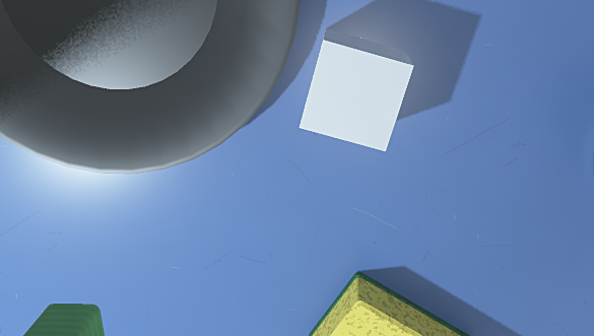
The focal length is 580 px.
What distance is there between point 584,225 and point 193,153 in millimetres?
230

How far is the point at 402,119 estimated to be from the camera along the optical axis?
32.3cm

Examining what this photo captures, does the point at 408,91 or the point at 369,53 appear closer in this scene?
the point at 369,53

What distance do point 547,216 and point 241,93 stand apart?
0.191 m

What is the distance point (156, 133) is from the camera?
32.2 centimetres

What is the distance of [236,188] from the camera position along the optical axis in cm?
34.5

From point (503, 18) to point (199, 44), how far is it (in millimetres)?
161

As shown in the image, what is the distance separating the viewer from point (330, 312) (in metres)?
0.360

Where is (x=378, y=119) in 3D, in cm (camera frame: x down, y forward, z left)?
(-2.3, 27.9, -3.9)

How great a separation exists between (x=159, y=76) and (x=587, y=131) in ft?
0.780

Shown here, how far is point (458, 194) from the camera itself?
1.101ft

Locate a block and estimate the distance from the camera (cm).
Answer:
(356, 89), 27.5 cm

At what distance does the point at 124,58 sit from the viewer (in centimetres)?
31.9

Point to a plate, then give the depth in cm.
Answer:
(103, 28), 31.4 cm

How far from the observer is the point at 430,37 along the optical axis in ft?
1.004

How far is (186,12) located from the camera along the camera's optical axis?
1.009 feet

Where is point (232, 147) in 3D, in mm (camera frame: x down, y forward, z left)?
(-12, 336, 37)

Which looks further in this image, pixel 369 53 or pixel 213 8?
pixel 213 8
